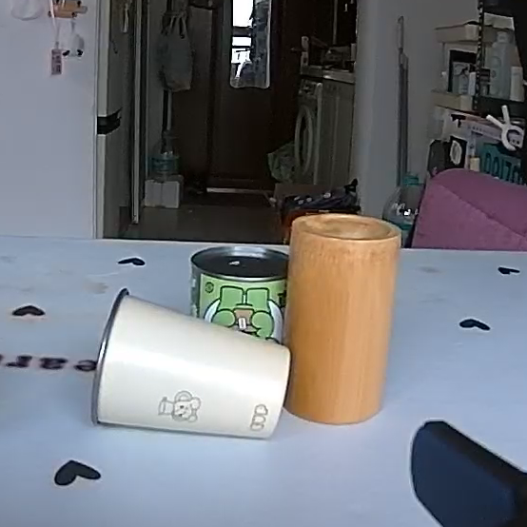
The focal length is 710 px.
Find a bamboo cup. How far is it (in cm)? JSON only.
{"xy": [344, 259], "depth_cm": 40.0}
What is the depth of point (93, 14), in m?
2.550
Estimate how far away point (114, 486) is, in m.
0.355
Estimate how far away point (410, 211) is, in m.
2.288
